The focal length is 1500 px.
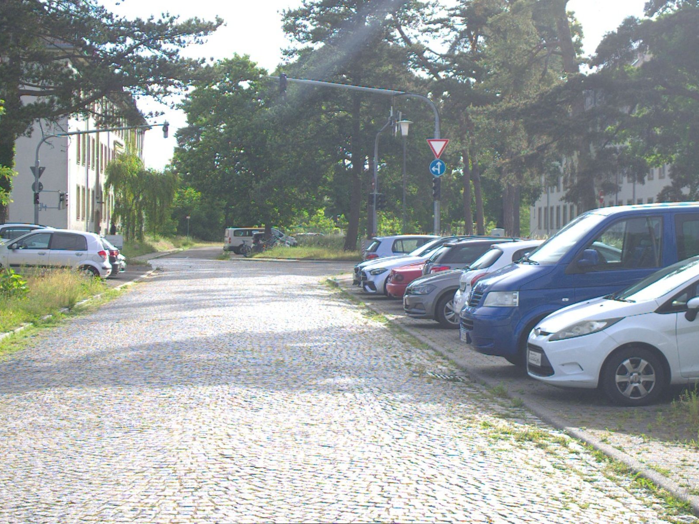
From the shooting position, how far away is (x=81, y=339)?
20908 mm

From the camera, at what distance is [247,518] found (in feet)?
26.1

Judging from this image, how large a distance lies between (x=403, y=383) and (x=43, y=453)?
6.27m

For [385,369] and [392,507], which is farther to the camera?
[385,369]

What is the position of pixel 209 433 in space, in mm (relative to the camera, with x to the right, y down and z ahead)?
(-1070, 1297, 11398)

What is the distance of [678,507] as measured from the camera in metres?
9.09

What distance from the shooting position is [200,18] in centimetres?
6091

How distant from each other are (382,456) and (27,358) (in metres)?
9.02

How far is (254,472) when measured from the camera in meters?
9.41

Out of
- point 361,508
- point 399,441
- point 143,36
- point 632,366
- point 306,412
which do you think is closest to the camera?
point 361,508

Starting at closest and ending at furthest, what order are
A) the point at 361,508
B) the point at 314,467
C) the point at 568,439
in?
the point at 361,508, the point at 314,467, the point at 568,439

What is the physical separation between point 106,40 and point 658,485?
161 ft

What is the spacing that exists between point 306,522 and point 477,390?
8177 mm

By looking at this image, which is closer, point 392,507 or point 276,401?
point 392,507

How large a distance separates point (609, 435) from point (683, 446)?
702 mm

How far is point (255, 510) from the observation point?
8.12 meters

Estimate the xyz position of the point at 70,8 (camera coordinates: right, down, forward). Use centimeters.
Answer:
(-1087, -981, 5811)

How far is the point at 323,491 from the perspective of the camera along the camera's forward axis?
344 inches

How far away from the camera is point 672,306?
14209 millimetres

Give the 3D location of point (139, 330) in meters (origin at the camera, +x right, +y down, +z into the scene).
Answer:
(-3.20, 1.04, 22.79)

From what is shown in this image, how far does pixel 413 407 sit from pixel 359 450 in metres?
3.07

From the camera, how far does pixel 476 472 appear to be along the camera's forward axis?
9.87 m

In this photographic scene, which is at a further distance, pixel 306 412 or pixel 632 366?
pixel 632 366
